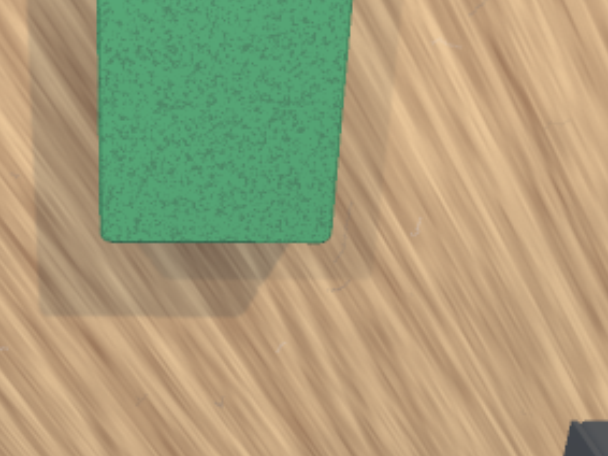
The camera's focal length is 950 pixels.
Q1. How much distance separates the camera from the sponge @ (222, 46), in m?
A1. 0.239 m

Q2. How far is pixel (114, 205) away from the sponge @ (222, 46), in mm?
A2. 51 mm

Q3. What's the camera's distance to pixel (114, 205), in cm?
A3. 25.1 cm

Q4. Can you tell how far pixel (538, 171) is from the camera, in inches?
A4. 11.6 in

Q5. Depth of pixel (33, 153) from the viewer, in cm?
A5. 26.9 cm

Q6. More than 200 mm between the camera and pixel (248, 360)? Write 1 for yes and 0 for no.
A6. 1

